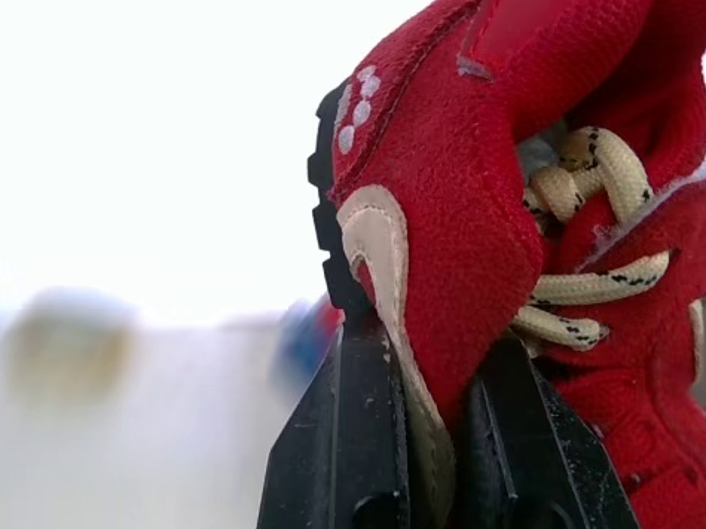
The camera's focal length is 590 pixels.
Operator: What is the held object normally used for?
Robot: It is worn on the foot to protect it.
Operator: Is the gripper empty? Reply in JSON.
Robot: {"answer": "no"}
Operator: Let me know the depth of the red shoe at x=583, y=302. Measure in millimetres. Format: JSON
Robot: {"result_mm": 79}
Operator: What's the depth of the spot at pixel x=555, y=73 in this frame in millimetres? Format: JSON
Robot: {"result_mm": 70}
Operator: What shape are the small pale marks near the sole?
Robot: They are round dots.
